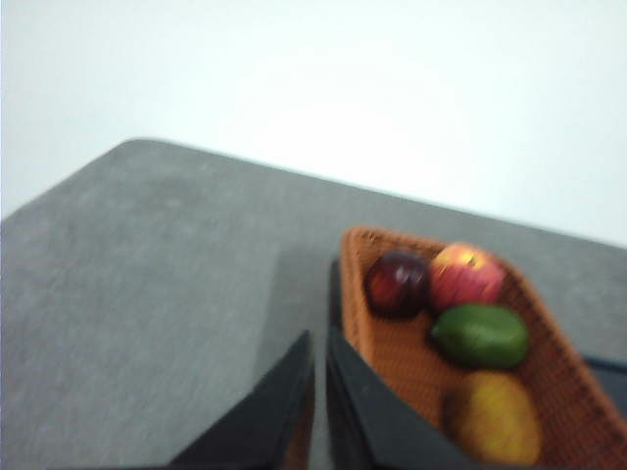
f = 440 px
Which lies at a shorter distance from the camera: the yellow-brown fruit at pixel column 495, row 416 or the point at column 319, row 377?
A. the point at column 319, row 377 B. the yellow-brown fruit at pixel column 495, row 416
B
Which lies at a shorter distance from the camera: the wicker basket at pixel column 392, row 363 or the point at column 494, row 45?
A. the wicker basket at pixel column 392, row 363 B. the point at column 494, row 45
A
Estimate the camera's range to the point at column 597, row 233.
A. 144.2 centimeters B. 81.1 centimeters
B
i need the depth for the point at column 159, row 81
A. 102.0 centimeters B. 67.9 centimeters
B
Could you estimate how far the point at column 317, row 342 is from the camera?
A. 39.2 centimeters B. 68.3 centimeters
A
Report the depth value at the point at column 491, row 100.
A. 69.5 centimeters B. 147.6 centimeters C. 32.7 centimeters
A
